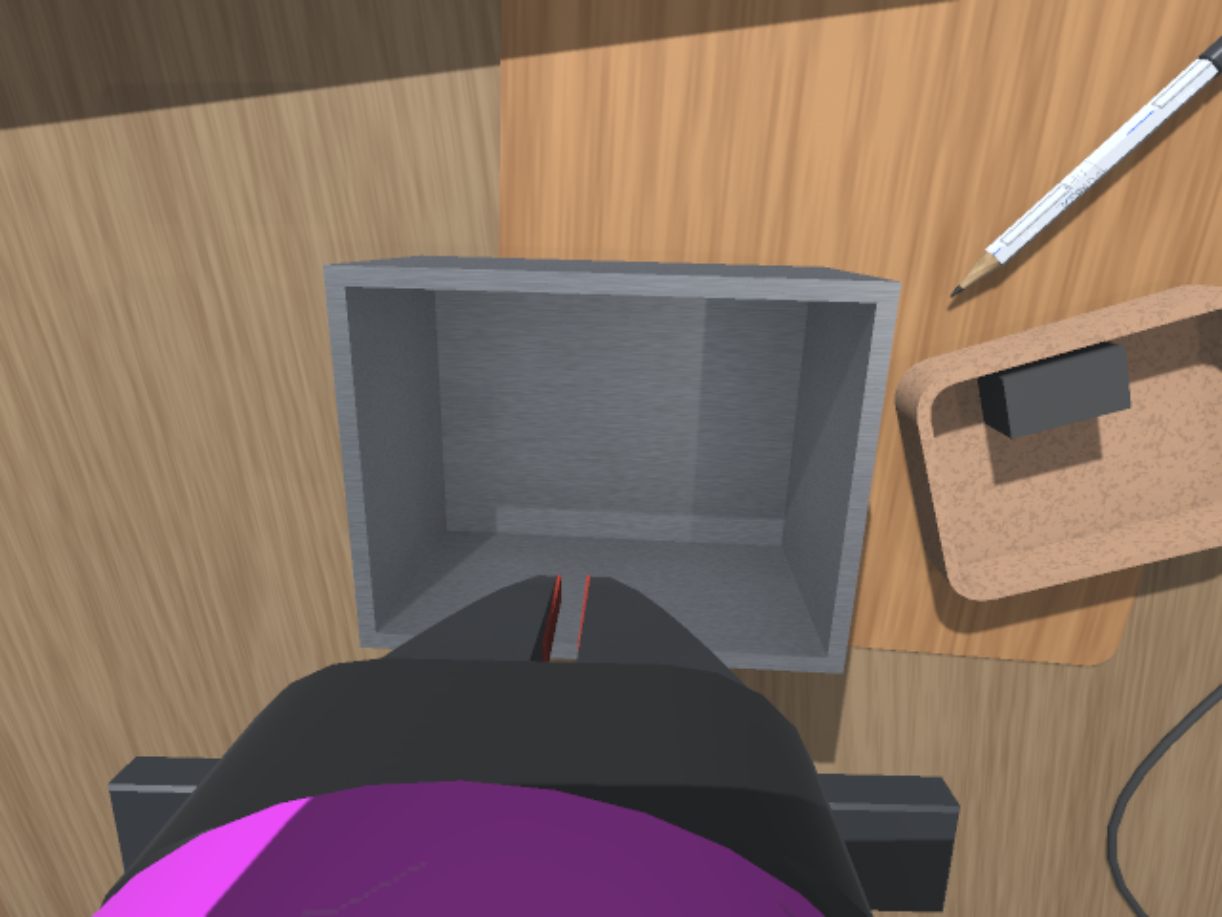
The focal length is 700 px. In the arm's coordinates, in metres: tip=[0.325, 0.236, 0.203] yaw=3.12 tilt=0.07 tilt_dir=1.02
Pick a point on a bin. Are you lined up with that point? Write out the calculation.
Bin: pixel (611, 442)
Going straight down, the gripper lands at: (607, 433)
Error right in the image ≈ 0.002 m
Error up in the image ≈ -0.004 m
Image right, in the arm's axes = (cos(yaw), sin(yaw)) = (cos(3.12), sin(3.12)) = (-1.000, 0.022)
Image up, in the arm's axes = (-sin(yaw), cos(yaw)) = (-0.022, -1.000)
Move = error right × image right + error up × image up = 0.002 × (-1.000, 0.022) + (-0.004) × (-0.022, -1.000) = (-0.002, 0.004) m
Goal = tip + move = (0.325, 0.236) + (-0.002, 0.004) = (0.323, 0.240) m
Length of the move = √((-0.002)² + 0.004²) = 0.004 m
Lined up (within 0.02 m)? 0.004 < 0.02, so yes
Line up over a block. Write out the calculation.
Block: pixel (1056, 390)
Going straight down, the gripper lands at: (607, 433)
Error right in the image ≈ 0.155 m
Error up in the image ≈ 0.025 m
Image right, in the arm's axes = (cos(yaw), sin(yaw)) = (cos(3.12), sin(3.12)) = (-1.000, 0.022)
Image up, in the arm's axes = (-sin(yaw), cos(yaw)) = (-0.022, -1.000)
Move = error right × image right + error up × image up = 0.155 × (-1.000, 0.022) + 0.025 × (-0.022, -1.000) = (-0.156, -0.022) m
Goal = tip + move = (0.325, 0.236) + (-0.156, -0.022) = (0.169, 0.214) m
Length of the move = √((-0.156)² + (-0.022)²) = 0.158 m
Lined up before moving (within 0.02 m)? 0.158 ≥ 0.02, so no
